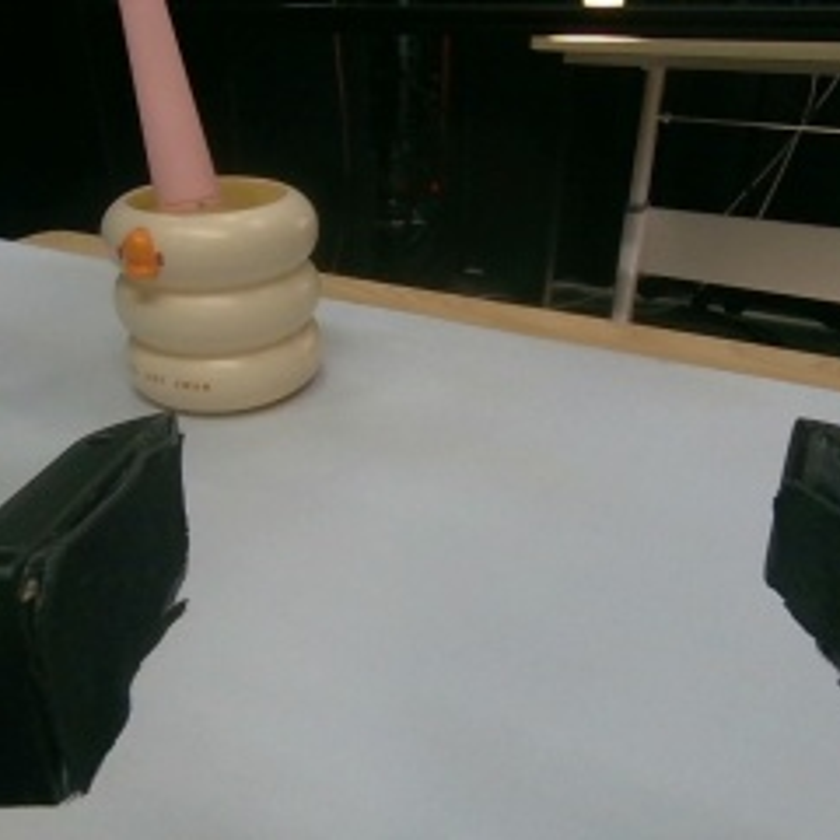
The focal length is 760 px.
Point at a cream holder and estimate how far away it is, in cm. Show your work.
Location: (218, 281)
Edge pixels: (207, 210), (233, 412)
Apparent span = √((233 − 207)² + (412 − 210)²) = 204 px
Physical span ≈ 9.5 cm
Distance = focal length × physical span ÷ apparent span = 760 × 9.5 ÷ 204 = 35.4 cm
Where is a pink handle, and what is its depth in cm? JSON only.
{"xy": [176, 155], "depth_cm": 35.4}
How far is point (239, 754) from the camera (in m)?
0.211
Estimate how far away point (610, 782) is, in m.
0.204
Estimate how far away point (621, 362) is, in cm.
43.7
